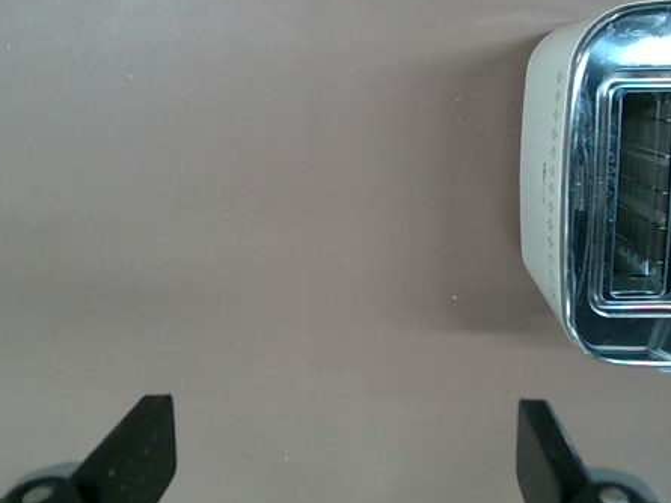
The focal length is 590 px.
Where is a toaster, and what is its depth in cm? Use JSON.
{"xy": [662, 133], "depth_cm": 39.3}
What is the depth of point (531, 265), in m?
0.52
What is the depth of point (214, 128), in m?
0.57
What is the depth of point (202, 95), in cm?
56.1
